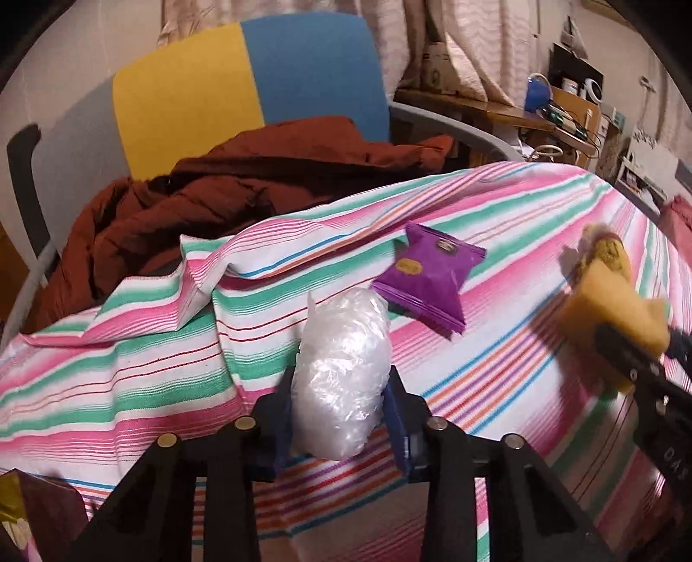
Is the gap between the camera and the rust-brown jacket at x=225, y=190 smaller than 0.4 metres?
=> Yes.
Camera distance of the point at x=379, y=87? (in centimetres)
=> 58
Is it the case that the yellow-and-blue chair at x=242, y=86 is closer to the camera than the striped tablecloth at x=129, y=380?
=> No.
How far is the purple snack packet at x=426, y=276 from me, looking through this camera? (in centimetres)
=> 13
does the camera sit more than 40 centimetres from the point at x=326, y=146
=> No.
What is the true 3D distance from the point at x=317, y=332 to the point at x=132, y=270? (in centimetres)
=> 29
